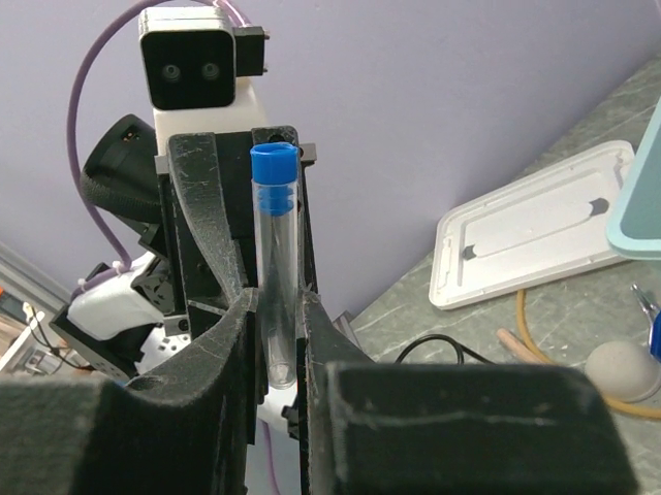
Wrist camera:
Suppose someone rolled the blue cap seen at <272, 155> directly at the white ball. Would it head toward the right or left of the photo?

right

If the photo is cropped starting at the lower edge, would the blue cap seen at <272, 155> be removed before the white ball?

no

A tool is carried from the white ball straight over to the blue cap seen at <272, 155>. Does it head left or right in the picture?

left

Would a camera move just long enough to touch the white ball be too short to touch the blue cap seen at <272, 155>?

no

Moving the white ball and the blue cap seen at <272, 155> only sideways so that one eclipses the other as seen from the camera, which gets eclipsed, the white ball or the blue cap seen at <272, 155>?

the white ball

